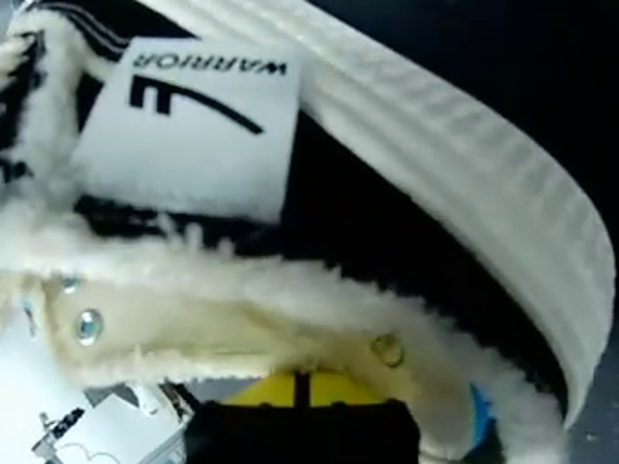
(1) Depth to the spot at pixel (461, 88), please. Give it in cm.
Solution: 7.4cm
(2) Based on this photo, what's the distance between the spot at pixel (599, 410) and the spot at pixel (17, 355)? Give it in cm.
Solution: 377.7cm
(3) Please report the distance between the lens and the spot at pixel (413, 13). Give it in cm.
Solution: 7.1cm
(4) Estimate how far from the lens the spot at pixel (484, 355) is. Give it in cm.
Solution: 6.3cm
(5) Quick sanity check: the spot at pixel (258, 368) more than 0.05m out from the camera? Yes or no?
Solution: Yes
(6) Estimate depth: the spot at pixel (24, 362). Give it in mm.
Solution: 2540mm
